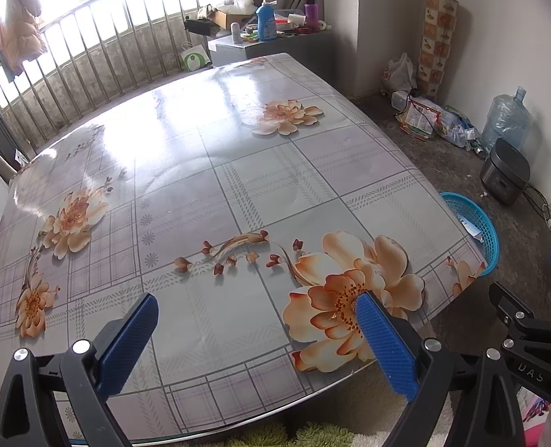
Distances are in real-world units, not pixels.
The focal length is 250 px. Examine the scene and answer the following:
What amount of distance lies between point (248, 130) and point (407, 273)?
0.252m

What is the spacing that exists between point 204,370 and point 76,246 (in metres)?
0.207

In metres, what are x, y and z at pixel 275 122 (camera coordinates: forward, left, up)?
(0.315, -0.002, 0.136)

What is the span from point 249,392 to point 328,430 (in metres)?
0.073

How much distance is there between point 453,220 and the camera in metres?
0.211

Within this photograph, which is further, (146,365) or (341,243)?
(341,243)

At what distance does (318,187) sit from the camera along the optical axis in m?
0.244

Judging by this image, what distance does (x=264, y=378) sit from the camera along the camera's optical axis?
144mm

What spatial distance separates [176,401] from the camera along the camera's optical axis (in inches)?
5.18

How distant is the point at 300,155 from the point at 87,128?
0.452m

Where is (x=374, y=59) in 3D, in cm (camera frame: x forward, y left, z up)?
(114.2, -60.1, 96.2)

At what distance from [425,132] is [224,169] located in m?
1.248

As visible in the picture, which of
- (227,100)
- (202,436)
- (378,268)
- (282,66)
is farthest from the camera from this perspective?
(282,66)

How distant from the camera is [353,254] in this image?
7.76 inches

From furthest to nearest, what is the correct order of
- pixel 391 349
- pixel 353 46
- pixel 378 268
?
pixel 353 46, pixel 378 268, pixel 391 349

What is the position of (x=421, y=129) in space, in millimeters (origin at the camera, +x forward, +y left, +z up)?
(1084, -782, 498)

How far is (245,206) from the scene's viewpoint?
0.235 metres

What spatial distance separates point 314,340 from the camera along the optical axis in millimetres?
158

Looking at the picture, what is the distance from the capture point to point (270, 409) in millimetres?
132

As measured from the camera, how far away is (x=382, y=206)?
226 mm

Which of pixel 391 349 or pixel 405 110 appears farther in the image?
pixel 405 110

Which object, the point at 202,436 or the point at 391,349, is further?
the point at 202,436

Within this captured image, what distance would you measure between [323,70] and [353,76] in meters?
0.182
